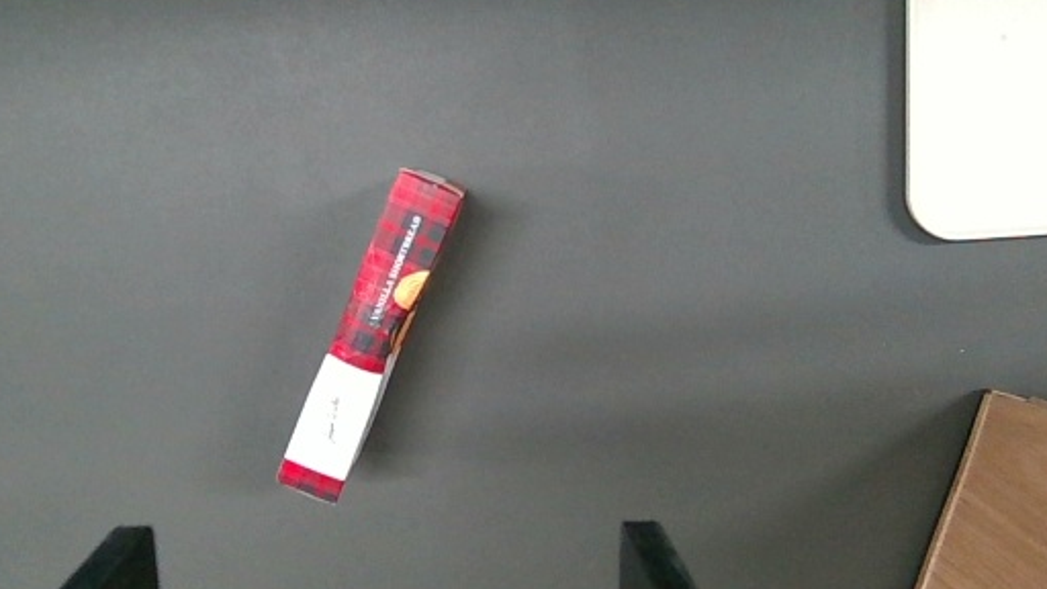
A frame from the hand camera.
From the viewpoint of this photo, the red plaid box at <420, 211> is 487 mm away.
